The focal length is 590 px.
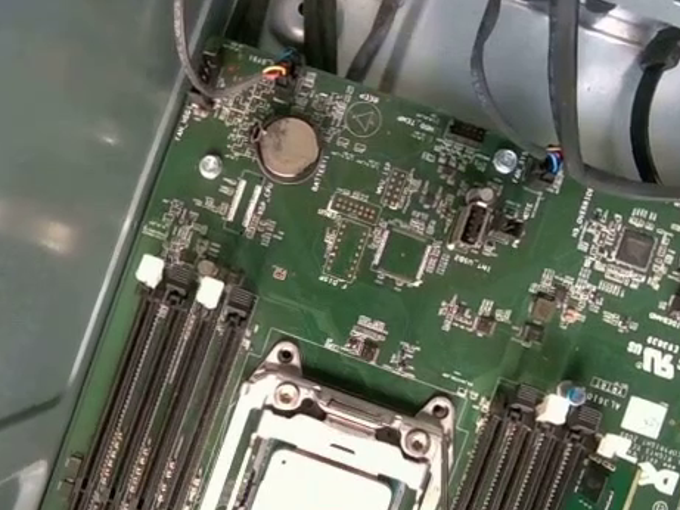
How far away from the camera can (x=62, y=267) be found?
15.6cm

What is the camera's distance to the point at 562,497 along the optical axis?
0.192 metres

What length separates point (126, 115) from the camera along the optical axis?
166 millimetres

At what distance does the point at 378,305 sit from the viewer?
0.201m

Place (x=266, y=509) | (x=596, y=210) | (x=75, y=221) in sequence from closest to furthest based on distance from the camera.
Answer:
1. (x=75, y=221)
2. (x=266, y=509)
3. (x=596, y=210)

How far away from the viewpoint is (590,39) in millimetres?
225

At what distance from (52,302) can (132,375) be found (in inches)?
1.76

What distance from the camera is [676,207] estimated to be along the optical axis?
20.8cm

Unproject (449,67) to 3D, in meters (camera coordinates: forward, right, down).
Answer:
(0.223, 0.040, -0.069)

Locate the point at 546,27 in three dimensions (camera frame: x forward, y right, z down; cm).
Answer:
(22.6, 7.5, -8.3)

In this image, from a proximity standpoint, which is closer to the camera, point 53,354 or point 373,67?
point 53,354

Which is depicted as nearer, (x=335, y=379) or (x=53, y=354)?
(x=53, y=354)

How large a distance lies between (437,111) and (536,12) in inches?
2.31

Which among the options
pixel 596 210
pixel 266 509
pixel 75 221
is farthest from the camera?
pixel 596 210

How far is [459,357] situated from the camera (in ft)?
0.658

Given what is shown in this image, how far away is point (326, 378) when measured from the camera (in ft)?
0.649

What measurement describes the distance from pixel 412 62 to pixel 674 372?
14.3 centimetres

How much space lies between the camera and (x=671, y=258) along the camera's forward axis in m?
0.207

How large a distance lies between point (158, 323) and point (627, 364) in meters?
0.161

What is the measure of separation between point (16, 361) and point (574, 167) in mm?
171

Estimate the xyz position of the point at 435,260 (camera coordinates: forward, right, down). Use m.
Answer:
(0.203, 0.032, 0.002)

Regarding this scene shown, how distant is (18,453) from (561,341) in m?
0.178

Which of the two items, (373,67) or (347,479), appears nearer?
(347,479)
